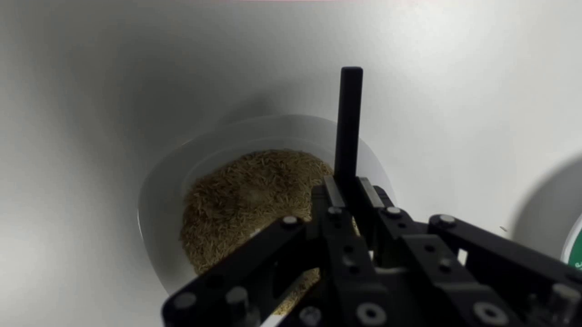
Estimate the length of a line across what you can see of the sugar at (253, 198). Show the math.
Actual size: about 14.7 cm
Endpoints: (181, 234), (326, 163)
Size in pixels = sqrt((326 - 181)^2 + (234 - 163)^2) = 161 px
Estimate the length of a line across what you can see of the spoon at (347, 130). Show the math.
Actual size: about 1.1 cm
Endpoints: (336, 130), (358, 131)
Size in pixels = sqrt((358 - 336)^2 + (131 - 130)^2) = 22 px
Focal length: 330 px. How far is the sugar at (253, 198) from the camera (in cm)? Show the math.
Distance from the camera = focal length * actual size / size in pixels = 330 * 14.7 / 161 = 30.1 cm
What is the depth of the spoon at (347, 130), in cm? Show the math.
Distance from the camera = focal length * actual size / size in pixels = 330 * 1.1 / 22 = 16.5 cm
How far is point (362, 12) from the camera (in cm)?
25.2
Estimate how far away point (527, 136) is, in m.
0.279
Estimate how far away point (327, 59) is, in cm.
26.4
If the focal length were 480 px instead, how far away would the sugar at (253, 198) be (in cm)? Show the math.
Distance from the camera = focal length * actual size / size in pixels = 480 * 14.7 / 161 = 43.8 cm
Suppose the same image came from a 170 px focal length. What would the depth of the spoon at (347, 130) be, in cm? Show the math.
Distance from the camera = focal length * actual size / size in pixels = 170 * 1.1 / 22 = 8.5 cm
